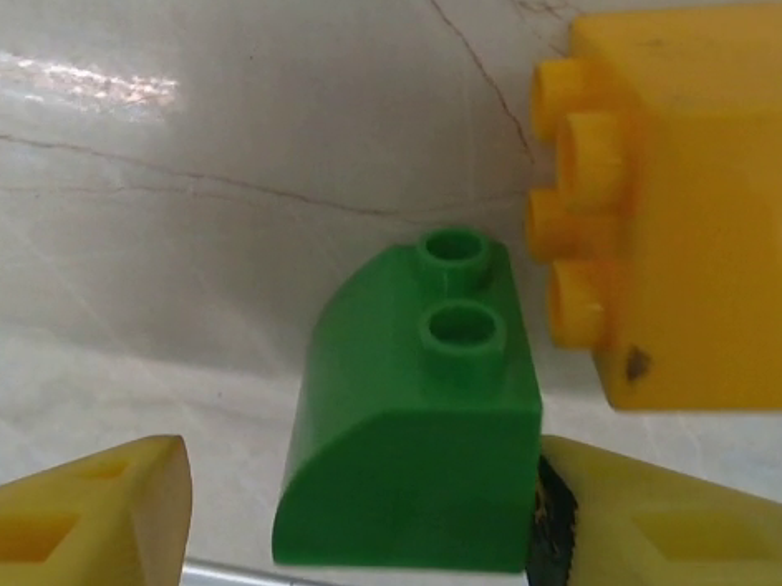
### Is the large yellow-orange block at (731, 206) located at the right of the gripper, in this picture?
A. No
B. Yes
B. Yes

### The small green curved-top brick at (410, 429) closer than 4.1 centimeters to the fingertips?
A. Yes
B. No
A. Yes

